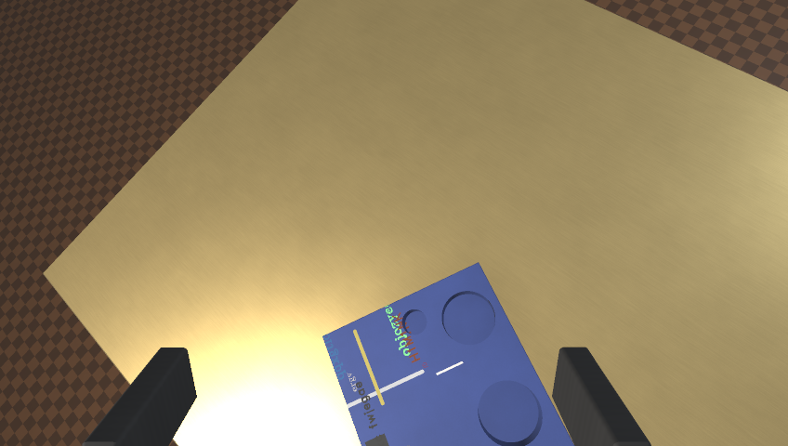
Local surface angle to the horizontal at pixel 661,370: 0 deg
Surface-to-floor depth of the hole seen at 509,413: 2 cm
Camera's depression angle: 69 deg
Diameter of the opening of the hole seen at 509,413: 4 cm
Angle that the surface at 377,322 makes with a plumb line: 90 deg
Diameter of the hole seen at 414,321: 2 cm
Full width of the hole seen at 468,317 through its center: 4 cm
